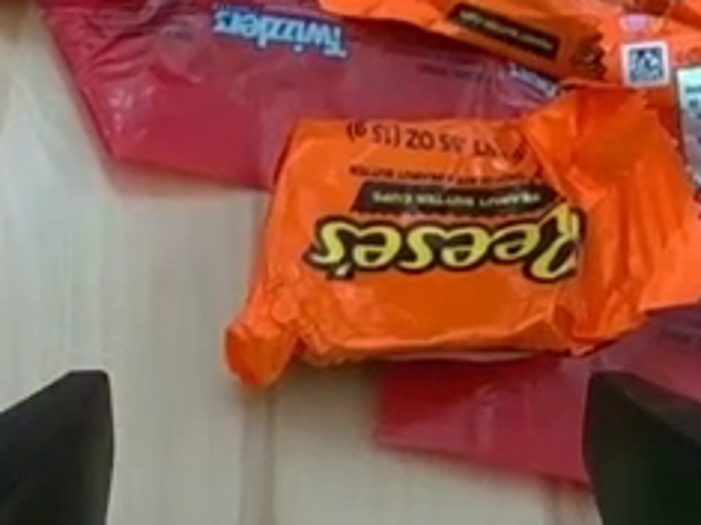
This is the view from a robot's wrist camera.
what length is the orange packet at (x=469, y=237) 2.6 inches.
